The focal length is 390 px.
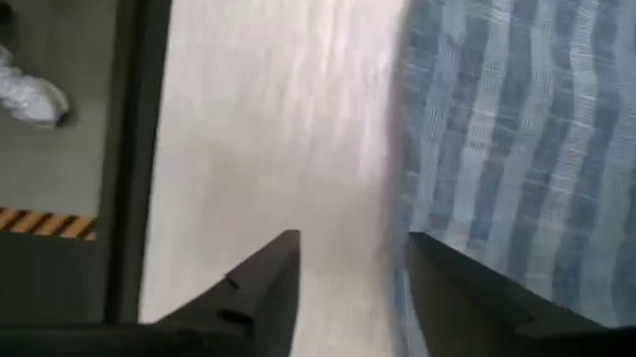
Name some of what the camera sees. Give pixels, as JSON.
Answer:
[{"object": "white shoe", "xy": [17, 91]}]

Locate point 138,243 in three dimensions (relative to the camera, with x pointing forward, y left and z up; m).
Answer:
(0.142, 0.067, -0.024)

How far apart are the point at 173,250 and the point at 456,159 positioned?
0.363 ft

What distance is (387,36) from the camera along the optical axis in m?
0.141

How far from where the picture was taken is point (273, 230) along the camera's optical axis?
0.143 meters

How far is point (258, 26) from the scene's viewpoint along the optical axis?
14.1cm

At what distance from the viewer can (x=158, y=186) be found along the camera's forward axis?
0.466 ft

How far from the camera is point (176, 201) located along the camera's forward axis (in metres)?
0.142

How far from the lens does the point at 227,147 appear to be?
0.466 ft

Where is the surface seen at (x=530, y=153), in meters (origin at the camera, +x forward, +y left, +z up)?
(0.143, -0.079, 0.009)

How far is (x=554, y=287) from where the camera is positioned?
0.144m

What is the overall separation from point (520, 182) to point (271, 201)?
0.093 meters

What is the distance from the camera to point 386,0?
0.463 feet

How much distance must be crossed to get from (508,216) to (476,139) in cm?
3.1

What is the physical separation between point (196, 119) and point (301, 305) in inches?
3.13
